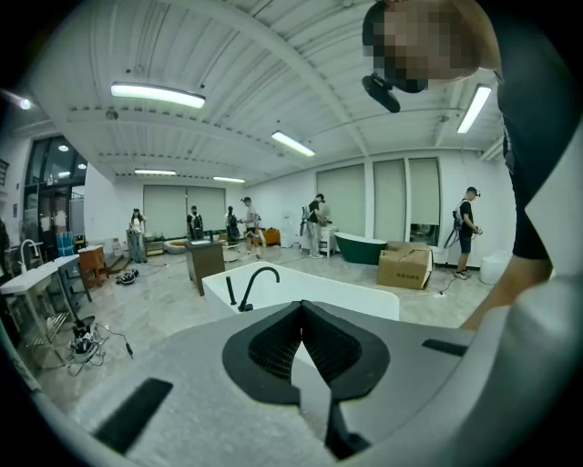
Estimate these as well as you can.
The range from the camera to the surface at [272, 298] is five feet.
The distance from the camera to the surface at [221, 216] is twenty feet.
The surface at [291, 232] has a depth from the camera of fifteen feet.
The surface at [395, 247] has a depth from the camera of eight feet.
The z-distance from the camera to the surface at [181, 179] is fourteen feet.
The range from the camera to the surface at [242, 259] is eleven feet.
